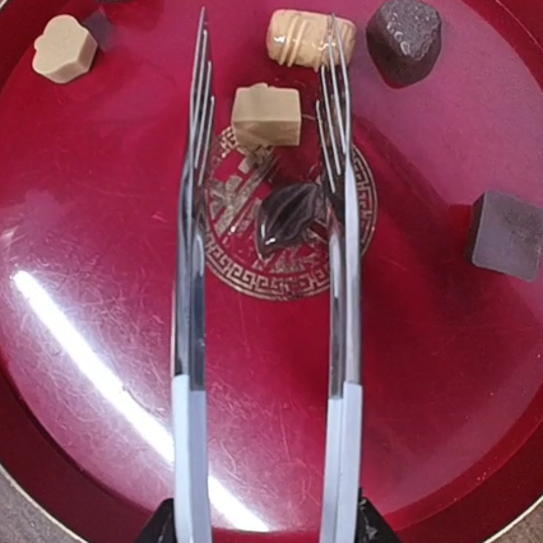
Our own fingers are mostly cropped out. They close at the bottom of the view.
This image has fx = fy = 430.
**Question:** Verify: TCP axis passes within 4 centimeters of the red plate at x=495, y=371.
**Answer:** No

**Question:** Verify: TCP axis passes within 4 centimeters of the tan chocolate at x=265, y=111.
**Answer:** No

